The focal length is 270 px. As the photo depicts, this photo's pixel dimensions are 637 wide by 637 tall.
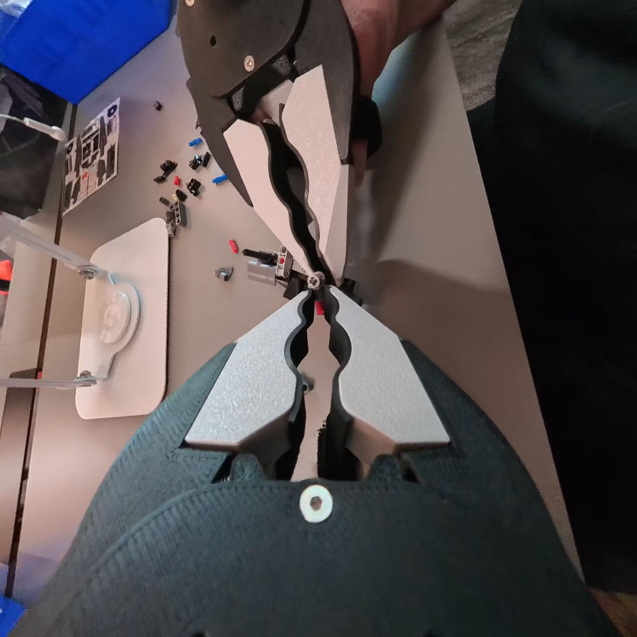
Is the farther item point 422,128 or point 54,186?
point 54,186

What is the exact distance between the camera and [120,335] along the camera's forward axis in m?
0.304

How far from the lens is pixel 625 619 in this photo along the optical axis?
1.225ft

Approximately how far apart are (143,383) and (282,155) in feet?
0.877

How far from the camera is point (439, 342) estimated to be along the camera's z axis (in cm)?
17.1

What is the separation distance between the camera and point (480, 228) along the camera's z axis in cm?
17.0

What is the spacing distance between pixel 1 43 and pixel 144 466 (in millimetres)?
694

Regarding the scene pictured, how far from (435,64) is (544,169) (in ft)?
0.417

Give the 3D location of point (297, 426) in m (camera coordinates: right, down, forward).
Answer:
(-0.006, 0.029, 0.072)

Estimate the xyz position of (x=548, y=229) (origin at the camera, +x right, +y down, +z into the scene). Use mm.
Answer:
(131, -51, 152)

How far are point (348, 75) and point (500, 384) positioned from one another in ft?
0.567

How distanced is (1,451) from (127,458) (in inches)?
23.19

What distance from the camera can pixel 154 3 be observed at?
361 mm

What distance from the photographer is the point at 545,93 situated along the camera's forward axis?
13.4 cm

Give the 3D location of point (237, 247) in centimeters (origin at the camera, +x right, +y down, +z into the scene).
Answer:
(-8.0, -6.9, 26.1)

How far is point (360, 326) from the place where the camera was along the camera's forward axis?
4.03 inches

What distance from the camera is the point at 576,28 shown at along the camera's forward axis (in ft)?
0.385

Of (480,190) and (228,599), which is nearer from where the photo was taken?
(228,599)

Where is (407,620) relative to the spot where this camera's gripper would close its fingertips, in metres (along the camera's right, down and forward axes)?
(0.012, 0.057, -0.114)

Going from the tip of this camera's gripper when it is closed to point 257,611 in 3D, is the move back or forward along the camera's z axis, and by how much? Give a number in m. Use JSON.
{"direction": "back", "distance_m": 0.114}

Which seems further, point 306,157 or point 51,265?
point 51,265

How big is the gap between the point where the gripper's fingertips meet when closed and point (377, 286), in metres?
0.061

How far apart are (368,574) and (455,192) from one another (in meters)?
0.206

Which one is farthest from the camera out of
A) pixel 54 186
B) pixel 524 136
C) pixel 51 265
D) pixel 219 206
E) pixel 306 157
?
pixel 54 186

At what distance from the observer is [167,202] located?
0.320 m

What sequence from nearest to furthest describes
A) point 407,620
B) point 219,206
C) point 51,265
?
point 407,620
point 219,206
point 51,265

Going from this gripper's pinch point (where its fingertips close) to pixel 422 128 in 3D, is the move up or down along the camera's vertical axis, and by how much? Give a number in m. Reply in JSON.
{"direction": "up", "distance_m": 0.125}
